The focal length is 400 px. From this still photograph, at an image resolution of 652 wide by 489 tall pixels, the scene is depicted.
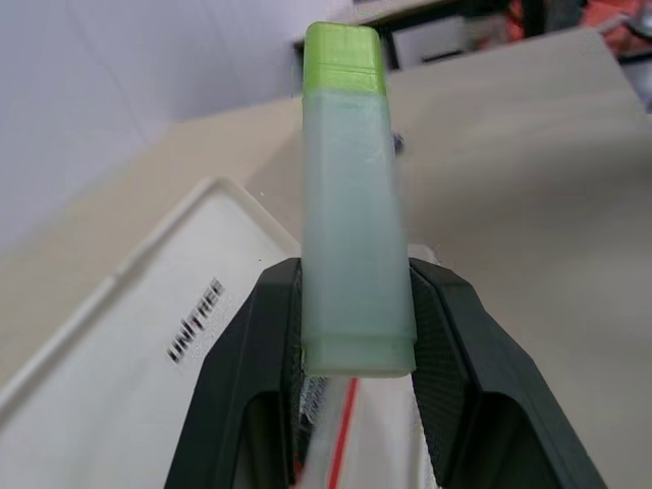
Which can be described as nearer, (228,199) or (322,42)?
(322,42)

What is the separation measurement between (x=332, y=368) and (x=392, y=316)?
0.052 ft

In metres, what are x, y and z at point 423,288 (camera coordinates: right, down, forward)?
(0.019, 0.008, 0.079)

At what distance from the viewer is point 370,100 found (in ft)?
0.373

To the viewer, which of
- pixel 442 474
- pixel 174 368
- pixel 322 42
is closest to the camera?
pixel 442 474

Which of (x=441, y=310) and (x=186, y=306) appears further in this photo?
(x=186, y=306)

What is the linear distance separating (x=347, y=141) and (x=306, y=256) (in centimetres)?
3.5

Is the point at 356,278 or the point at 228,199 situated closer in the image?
the point at 356,278

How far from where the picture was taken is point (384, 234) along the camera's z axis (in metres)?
0.092

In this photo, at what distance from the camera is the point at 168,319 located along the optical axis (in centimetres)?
17.6

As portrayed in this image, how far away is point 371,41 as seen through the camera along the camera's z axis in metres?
0.127

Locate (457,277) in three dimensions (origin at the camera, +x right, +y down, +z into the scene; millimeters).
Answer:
(26, 6, 79)

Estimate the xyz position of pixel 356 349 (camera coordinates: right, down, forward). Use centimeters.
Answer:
(0.6, 2.1, 8.0)

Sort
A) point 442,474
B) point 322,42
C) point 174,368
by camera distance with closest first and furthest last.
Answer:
point 442,474 < point 322,42 < point 174,368

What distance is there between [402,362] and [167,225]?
0.141 meters

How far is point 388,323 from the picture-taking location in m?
0.082

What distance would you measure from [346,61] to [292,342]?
9.1cm

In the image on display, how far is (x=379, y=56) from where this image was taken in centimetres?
12.4

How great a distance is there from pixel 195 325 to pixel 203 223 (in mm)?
52

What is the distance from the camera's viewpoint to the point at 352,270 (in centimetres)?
8.8

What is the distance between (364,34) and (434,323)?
3.91 inches

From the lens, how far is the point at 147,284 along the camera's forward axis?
6.78 inches

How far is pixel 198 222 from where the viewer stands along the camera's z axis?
0.204 m
